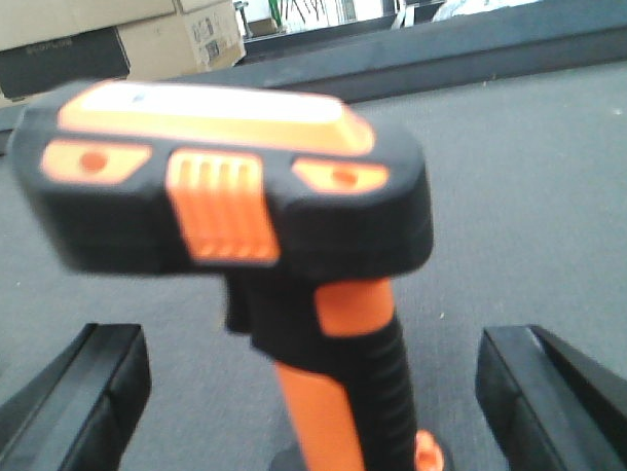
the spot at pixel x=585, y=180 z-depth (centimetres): 41.0
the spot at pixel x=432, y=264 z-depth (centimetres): 35.7
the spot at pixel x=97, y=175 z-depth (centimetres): 12.1
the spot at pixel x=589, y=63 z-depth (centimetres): 63.6
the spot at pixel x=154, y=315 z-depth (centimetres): 37.6
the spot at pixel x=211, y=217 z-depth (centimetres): 12.4
